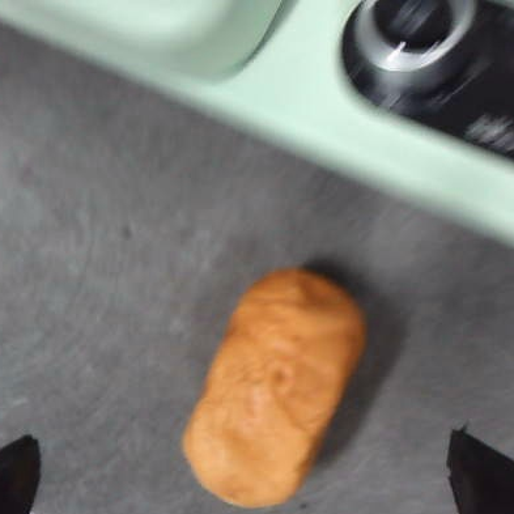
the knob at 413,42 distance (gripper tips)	134 millimeters
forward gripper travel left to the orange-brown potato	86 millimeters
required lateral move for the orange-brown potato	right
